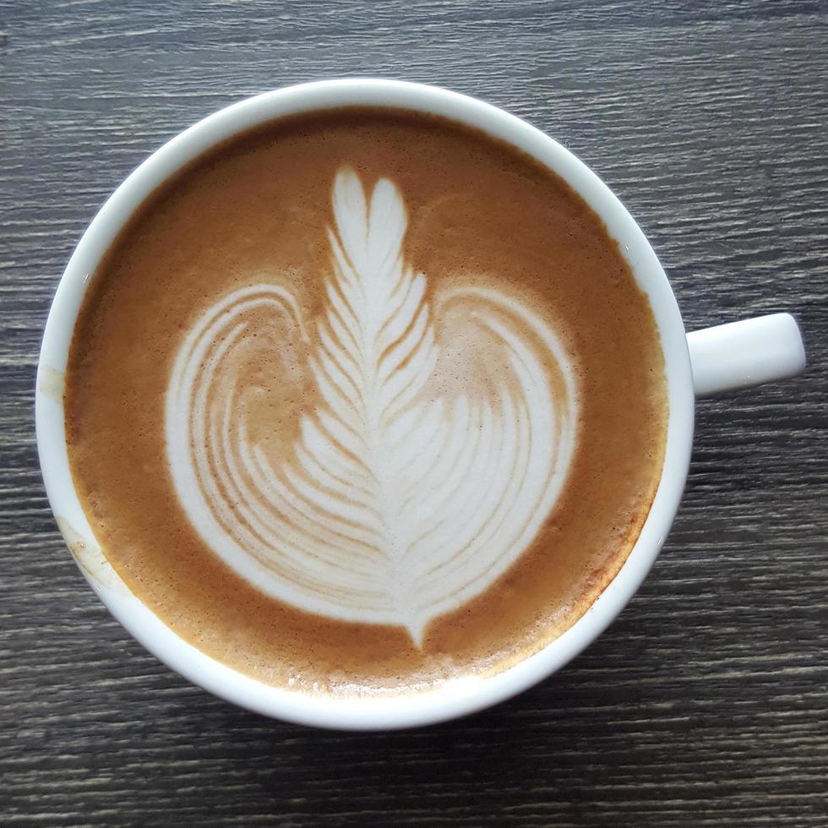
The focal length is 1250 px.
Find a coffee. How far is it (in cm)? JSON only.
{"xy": [365, 404], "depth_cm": 19.9}
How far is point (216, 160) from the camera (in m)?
0.201
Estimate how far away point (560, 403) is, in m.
0.200
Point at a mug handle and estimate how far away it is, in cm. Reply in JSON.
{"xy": [745, 354], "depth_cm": 20.3}
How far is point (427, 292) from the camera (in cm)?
19.9
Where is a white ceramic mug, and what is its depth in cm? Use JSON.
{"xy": [680, 357], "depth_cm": 19.9}
